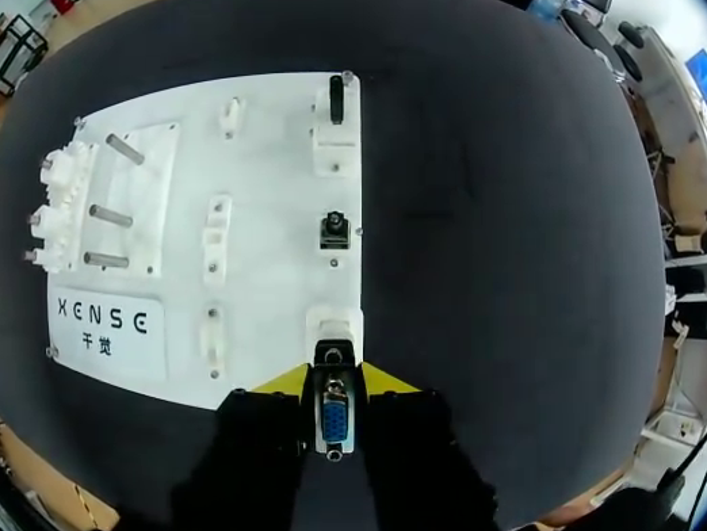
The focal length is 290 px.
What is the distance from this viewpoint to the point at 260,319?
17.1cm

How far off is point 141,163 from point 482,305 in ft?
0.91

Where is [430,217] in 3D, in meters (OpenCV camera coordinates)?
(0.053, -0.034, 0.194)

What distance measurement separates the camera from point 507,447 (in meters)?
0.19

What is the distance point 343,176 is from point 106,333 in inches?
8.57

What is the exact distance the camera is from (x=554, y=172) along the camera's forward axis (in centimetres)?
20.9

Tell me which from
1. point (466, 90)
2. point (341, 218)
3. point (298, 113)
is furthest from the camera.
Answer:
point (466, 90)

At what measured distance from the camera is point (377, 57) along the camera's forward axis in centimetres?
20.2

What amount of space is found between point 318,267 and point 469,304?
0.355ft

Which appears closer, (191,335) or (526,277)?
(191,335)

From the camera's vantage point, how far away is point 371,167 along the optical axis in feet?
0.63

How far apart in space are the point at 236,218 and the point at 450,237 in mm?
146

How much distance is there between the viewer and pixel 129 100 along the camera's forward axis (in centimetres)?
17.3

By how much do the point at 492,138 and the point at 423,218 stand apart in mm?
102

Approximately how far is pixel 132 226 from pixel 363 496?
0.894ft

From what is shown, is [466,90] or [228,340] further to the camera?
[466,90]

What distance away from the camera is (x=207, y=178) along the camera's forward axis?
175mm

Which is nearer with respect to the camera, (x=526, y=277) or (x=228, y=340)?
(x=228, y=340)

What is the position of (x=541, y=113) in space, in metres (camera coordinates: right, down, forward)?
(0.190, -0.153, 0.213)

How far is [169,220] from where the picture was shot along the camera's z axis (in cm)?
17.0

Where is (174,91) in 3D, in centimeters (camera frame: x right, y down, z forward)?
(-15.4, -15.0, 17.7)

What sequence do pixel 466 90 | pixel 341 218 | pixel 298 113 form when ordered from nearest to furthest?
pixel 341 218 → pixel 298 113 → pixel 466 90

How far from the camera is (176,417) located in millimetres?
165
